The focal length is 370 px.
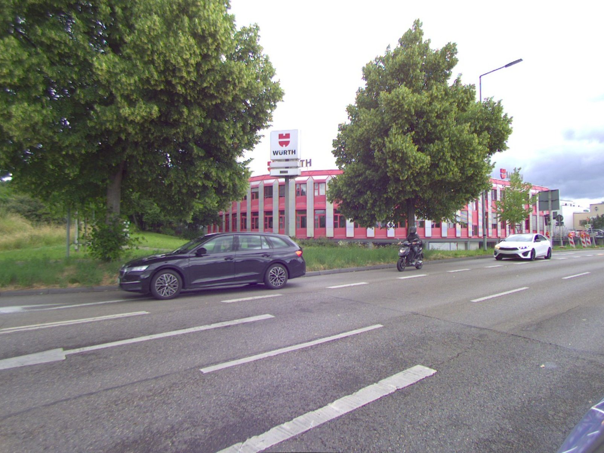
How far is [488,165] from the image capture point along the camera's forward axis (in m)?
21.3

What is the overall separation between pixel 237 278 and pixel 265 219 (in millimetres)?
44558

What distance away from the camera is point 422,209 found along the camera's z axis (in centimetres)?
2227

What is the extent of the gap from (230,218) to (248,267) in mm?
39683

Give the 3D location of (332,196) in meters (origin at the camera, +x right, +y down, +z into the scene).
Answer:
(1.73, -1.63, 20.93)

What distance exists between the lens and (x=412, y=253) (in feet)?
46.1

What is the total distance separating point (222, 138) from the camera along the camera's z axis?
11.1 m

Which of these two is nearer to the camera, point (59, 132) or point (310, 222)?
point (59, 132)

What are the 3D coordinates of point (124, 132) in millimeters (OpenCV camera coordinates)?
(-4535, -2323, 9564)

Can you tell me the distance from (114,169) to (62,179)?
1.79 metres

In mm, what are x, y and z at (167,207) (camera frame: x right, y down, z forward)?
(-5154, -693, 14341)

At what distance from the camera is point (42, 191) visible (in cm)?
1159

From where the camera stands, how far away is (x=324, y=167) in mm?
40373

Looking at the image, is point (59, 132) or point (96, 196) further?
point (96, 196)

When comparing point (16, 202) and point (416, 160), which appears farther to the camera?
point (16, 202)

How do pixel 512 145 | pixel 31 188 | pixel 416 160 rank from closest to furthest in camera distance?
pixel 31 188, pixel 416 160, pixel 512 145

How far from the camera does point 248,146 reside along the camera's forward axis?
42.4ft

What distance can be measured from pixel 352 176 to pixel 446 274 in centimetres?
841

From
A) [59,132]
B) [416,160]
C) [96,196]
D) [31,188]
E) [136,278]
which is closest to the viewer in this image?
[136,278]

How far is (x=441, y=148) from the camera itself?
1716 cm

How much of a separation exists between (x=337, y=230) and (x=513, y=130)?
74.4 ft

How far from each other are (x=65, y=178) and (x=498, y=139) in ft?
62.4

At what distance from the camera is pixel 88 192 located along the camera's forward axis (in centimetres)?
1186
